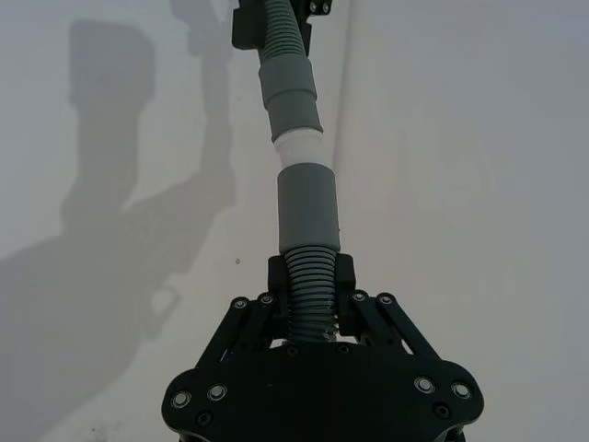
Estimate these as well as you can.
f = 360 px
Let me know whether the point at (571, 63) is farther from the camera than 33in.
No
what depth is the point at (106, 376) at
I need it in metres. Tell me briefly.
In this image, the depth of the point at (106, 376) is roughly 0.251m.
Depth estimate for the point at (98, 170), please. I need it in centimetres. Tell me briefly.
Looking through the camera, the point at (98, 170) is about 24.2cm away.
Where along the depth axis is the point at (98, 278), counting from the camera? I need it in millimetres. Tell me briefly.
The camera is separated from the point at (98, 278) by 247mm.
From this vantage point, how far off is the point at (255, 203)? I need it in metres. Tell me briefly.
The estimated depth of the point at (255, 203) from the camera is 0.328m.
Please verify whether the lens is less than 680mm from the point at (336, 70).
Yes
